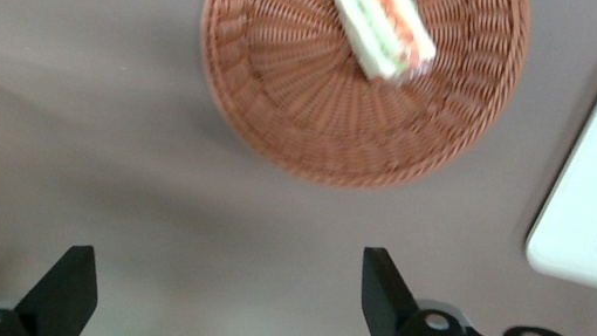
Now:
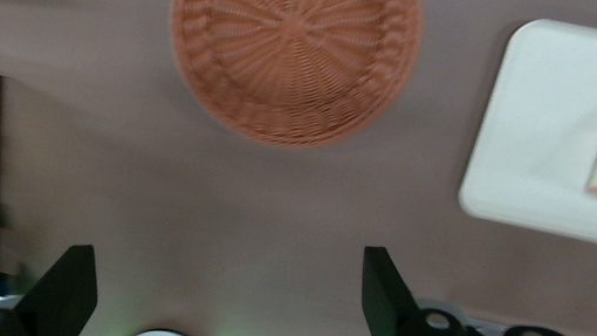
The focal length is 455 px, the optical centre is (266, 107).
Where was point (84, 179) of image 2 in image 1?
[71, 206]
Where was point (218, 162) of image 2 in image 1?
[242, 193]
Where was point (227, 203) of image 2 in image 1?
[249, 241]
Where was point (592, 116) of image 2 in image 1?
out of view
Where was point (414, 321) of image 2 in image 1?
on the gripper
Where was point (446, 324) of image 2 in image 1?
on the gripper
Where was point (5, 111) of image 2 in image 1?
out of view
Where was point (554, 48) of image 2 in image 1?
out of view
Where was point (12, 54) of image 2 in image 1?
out of view
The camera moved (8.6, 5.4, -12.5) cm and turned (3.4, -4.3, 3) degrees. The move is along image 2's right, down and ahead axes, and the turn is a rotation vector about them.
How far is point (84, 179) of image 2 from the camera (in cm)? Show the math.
In image 1: (71, 206)
Lens distortion: small
Corrected for the turn = (71, 206) rotated by (-3.4, 4.3, -3) degrees = (114, 241)
Disparity in y = 241 − 179 = 62 px
Pixels from centre = 241 − 107 = 134 px
Depth = (focal length × move down − pixels from centre × move ahead) / disparity = (455 × 5.4 − 134 × (-12.5)) / 62 = (2457 − (-1675)) / 62 = 4132 / 62 = 66.6 cm
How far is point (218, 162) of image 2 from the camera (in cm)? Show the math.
In image 1: (242, 193)
Lens distortion: small
Corrected for the turn = (242, 193) rotated by (-3.4, 4.3, -3) degrees = (281, 221)
Disparity in x = 281 − 218 = 63 px
Pixels from centre = 281 − 266 = 15 px
Depth = (focal length × move right − pixels from centre × move ahead) / disparity = (455 × 8.6 − 15 × (-12.5)) / 63 = (3913 − (-187.5)) / 63 = 4100.5 / 63 = 65.1 cm
